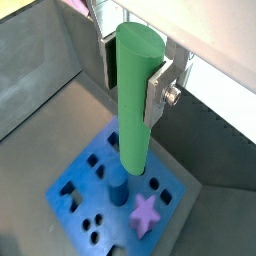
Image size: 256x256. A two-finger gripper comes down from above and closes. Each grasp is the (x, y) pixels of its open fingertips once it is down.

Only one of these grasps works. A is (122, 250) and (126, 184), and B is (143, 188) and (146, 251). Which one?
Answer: B

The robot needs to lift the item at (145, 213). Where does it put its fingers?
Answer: [[127, 203], [160, 232]]

